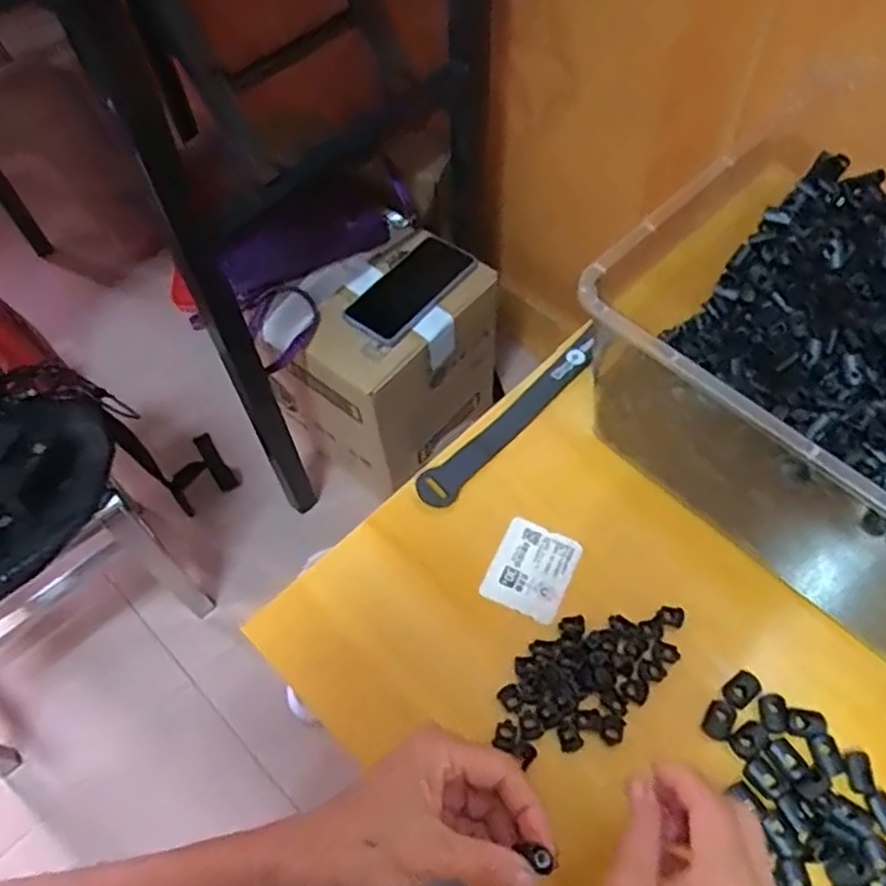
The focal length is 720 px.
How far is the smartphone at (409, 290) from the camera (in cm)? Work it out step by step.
Opposite edges: (364, 330), (456, 247)
True size across the view ~ 14.8 cm
Size in the image = sqrt((456 - 364)**2 + (330 - 247)**2) = 124 px
Depth = focal length * true size / size in the image = 720 * 14.8 / 124 = 85.9 cm
